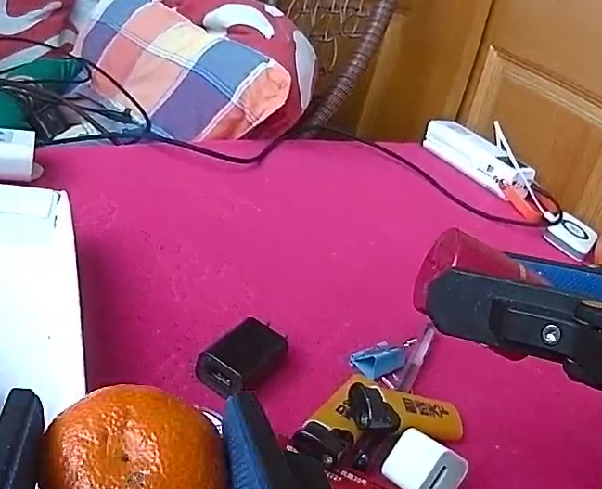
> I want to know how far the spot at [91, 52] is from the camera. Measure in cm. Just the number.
72.5
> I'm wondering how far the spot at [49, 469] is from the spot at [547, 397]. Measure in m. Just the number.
0.368
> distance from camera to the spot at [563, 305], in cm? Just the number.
14.1
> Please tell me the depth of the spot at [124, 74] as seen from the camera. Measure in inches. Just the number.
26.2
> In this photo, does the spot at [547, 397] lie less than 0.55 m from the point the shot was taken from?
yes
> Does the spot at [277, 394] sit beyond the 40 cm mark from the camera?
no
